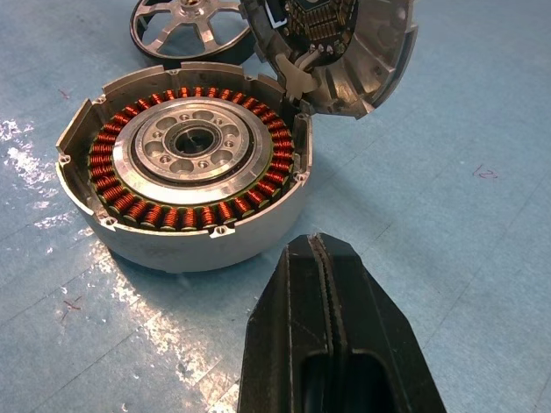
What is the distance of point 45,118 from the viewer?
185 millimetres

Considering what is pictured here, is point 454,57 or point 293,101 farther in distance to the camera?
point 454,57

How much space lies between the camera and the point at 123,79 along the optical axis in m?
0.151

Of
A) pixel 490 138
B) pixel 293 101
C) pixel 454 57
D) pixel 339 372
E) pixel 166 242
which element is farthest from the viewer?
pixel 454 57

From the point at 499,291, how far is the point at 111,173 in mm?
159

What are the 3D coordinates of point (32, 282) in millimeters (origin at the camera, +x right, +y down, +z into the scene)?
(-93, 29, 130)

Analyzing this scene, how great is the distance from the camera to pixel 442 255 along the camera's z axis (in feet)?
0.481

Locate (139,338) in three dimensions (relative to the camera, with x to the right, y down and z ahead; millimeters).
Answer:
(-47, 46, 120)

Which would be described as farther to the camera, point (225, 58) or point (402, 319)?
point (225, 58)

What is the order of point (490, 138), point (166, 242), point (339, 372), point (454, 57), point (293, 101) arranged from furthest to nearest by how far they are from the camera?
point (454, 57) → point (490, 138) → point (293, 101) → point (166, 242) → point (339, 372)

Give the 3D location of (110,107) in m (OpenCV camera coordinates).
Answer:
(-0.072, -0.044, 0.151)

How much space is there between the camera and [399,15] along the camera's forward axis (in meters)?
0.083

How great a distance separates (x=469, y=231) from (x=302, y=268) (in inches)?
4.42

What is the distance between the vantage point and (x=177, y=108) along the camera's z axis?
0.150 meters

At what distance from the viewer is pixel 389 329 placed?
64 mm

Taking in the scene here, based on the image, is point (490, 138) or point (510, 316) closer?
point (510, 316)

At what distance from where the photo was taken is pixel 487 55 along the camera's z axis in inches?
9.73

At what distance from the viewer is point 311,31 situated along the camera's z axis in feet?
0.402

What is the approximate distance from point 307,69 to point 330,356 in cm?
10.6

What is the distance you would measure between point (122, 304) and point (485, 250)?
0.150 m

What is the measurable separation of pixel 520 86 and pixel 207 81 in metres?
0.203

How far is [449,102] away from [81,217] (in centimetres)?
21.2

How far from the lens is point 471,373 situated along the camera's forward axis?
119 mm
